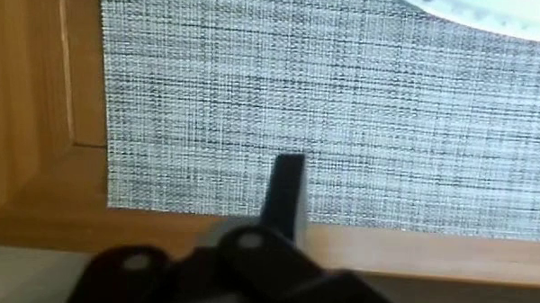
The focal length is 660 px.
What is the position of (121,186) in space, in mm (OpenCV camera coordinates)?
(-94, 22, 440)

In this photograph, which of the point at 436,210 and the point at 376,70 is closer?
the point at 376,70

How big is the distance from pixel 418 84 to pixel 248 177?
12.3cm

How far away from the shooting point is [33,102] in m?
0.421

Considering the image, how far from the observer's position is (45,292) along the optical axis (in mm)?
500

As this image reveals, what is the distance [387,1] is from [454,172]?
11.9 cm

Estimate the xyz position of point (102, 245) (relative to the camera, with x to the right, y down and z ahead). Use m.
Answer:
(-0.110, 0.061, 0.462)

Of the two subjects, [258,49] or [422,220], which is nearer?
[258,49]

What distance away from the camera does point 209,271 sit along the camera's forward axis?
12.0cm

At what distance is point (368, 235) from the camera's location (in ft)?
1.443

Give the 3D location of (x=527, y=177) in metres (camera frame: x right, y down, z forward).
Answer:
(0.164, 0.017, 0.408)

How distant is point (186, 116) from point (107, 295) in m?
0.312

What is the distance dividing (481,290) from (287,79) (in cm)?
20.4

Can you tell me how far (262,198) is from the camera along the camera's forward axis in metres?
0.435

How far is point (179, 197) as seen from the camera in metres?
0.440

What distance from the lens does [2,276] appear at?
0.514 m

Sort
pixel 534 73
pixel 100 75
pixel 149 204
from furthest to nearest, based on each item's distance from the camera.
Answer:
pixel 149 204 > pixel 100 75 > pixel 534 73

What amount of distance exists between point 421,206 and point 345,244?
58 millimetres

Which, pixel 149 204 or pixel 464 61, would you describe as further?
pixel 149 204

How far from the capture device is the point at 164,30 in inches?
15.43

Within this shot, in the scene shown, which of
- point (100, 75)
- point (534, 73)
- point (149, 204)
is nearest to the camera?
point (534, 73)

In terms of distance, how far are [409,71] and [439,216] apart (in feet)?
0.337

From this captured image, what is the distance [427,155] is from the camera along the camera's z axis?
16.12 inches
